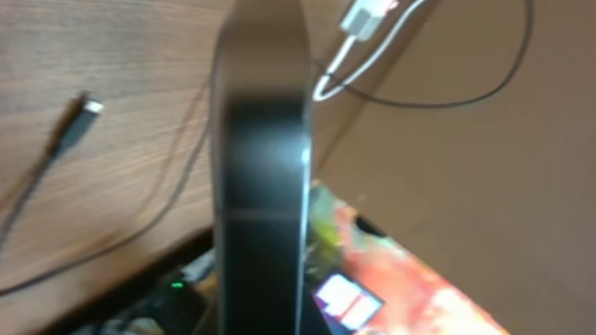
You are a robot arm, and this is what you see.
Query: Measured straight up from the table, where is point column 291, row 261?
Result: 152 millimeters
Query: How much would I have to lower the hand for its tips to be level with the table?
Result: 150 millimeters
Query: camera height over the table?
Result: 156 millimeters
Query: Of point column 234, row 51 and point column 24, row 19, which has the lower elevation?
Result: Point column 24, row 19
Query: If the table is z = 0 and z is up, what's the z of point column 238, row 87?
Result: 136 millimeters
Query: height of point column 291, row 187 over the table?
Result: 147 millimeters
